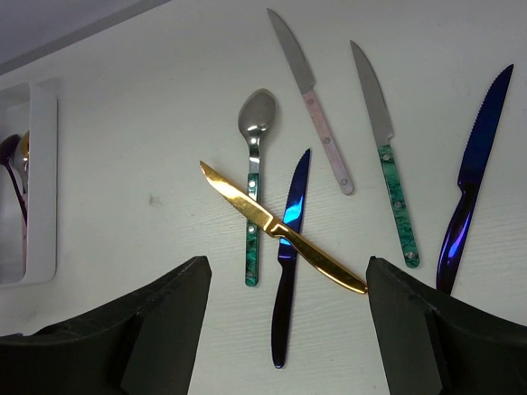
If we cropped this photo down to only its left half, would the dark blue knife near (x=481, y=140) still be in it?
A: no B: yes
A: no
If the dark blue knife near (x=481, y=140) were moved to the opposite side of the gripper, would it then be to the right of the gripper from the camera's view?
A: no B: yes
A: no
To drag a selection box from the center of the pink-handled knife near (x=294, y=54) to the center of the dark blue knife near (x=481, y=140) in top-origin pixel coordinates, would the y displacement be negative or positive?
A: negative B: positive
B: positive
